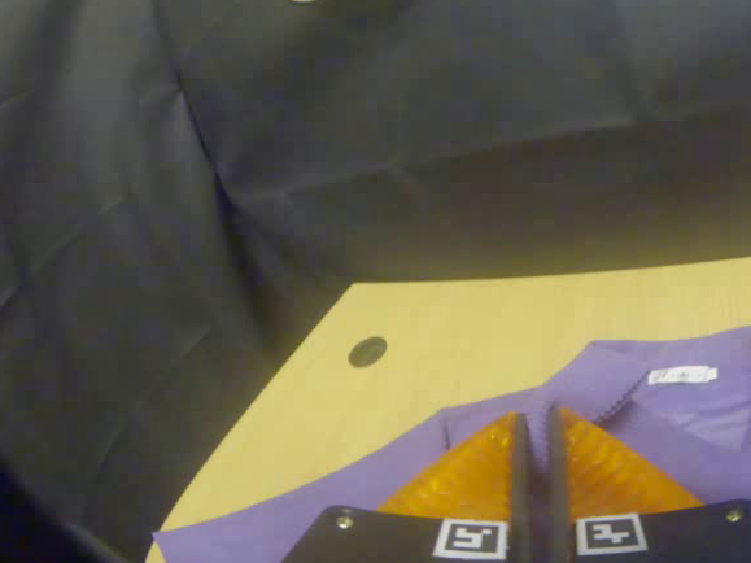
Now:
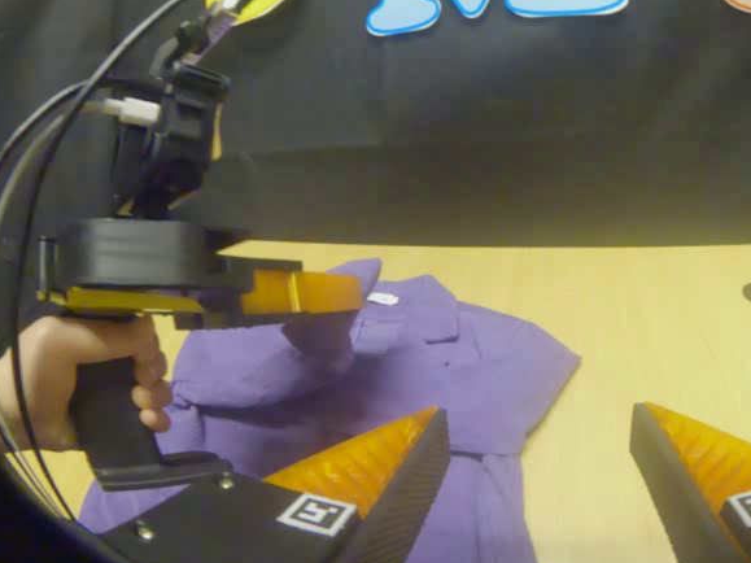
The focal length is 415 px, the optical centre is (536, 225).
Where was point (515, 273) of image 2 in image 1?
out of view
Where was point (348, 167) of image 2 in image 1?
[584, 163]
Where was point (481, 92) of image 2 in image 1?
out of view
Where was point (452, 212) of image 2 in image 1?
out of view
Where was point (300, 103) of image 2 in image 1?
[476, 74]
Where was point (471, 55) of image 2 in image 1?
out of view
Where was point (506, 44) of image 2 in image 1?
out of view
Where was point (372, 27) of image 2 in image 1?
out of view
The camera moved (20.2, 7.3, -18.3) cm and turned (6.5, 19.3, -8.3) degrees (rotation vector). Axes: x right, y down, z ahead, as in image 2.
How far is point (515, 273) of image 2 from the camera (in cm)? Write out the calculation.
Match in image 1: out of view, so can't triangulate
Depth ~ 54.2 cm
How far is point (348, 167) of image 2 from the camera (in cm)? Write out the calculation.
Match in image 1: (584, 163)
Lens distortion: too large to triangulate
Depth ~ 57.3 cm
